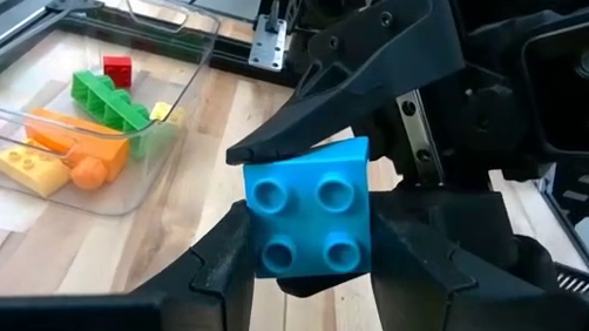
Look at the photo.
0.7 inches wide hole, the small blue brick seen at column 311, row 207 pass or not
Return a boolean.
False
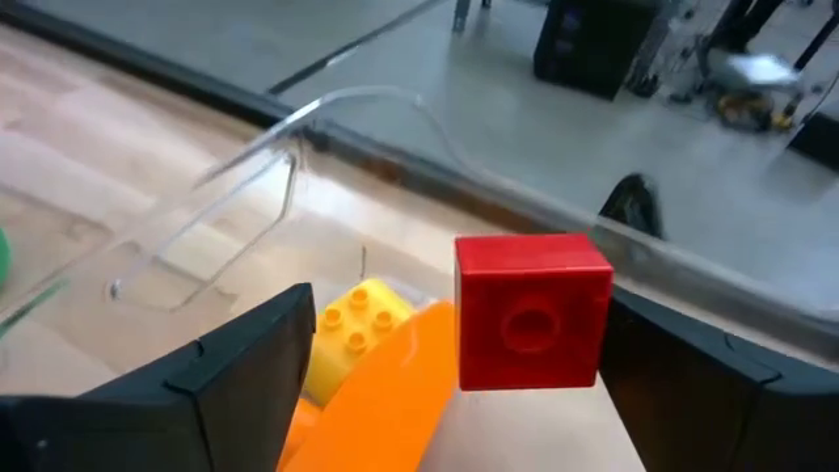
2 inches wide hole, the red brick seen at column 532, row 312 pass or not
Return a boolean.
True
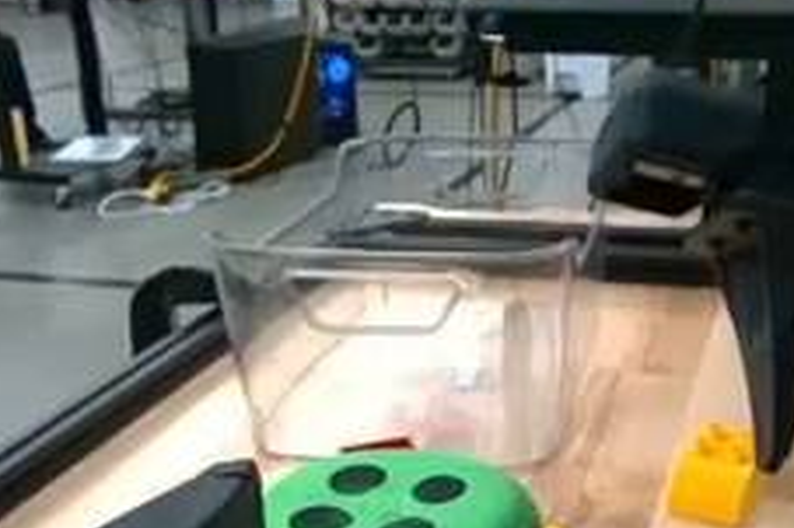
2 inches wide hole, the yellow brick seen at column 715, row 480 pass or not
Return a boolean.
True
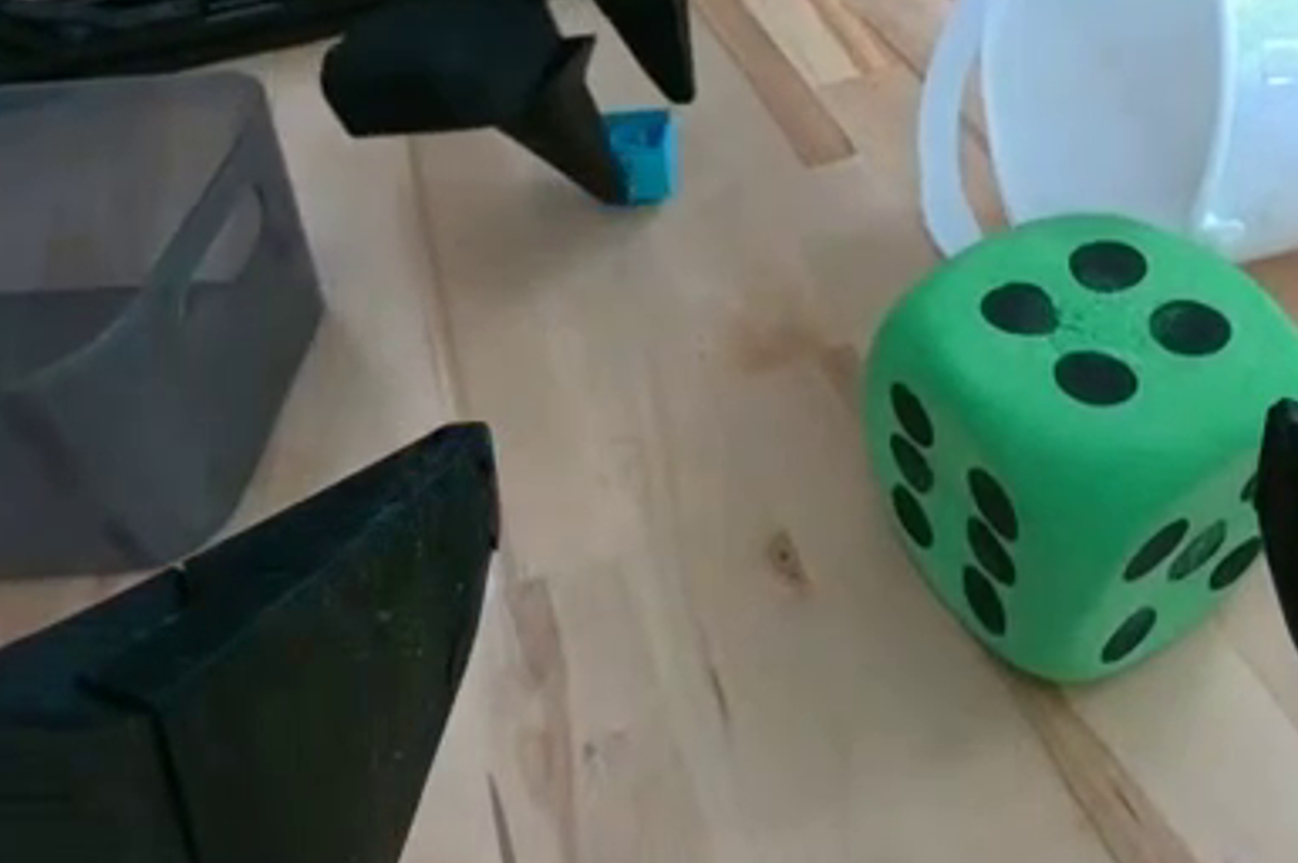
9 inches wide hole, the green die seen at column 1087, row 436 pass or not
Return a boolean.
True
